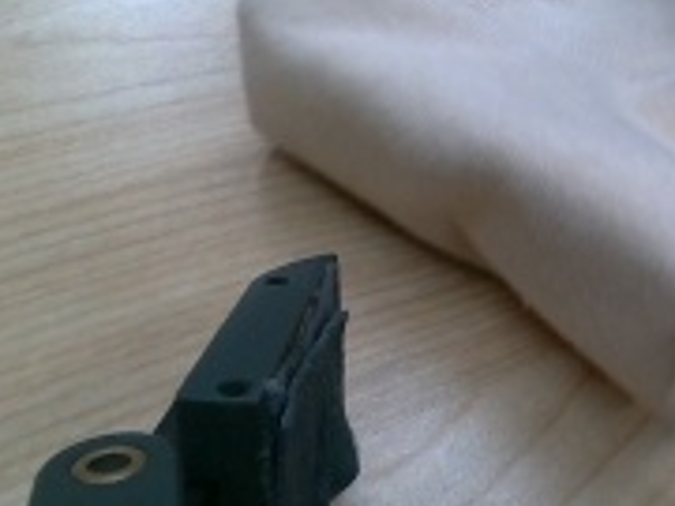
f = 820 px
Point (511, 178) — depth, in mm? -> About 110 mm
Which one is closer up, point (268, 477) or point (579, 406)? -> Point (268, 477)
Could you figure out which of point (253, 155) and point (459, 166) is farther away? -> Point (253, 155)
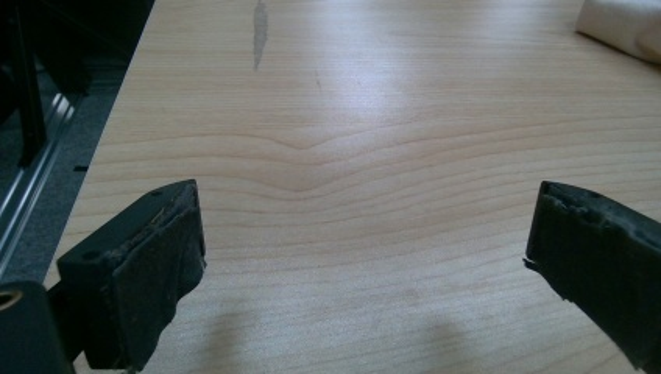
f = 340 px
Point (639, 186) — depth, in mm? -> About 157 mm
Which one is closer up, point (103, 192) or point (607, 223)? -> Point (607, 223)
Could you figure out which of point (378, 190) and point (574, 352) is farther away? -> Point (378, 190)
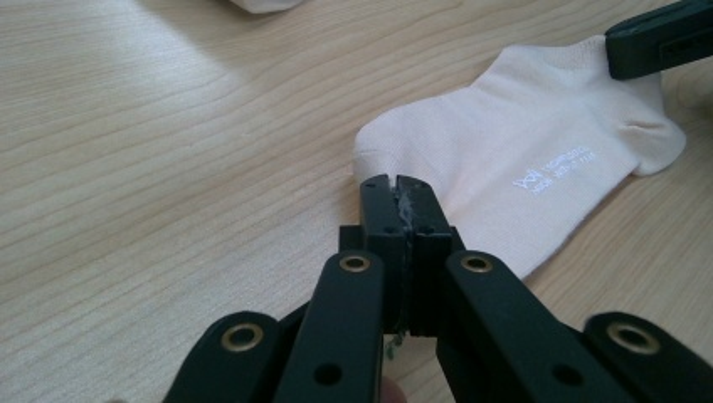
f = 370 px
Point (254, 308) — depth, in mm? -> About 110 mm
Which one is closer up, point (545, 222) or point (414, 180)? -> Point (414, 180)
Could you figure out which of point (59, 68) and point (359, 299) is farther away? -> Point (59, 68)
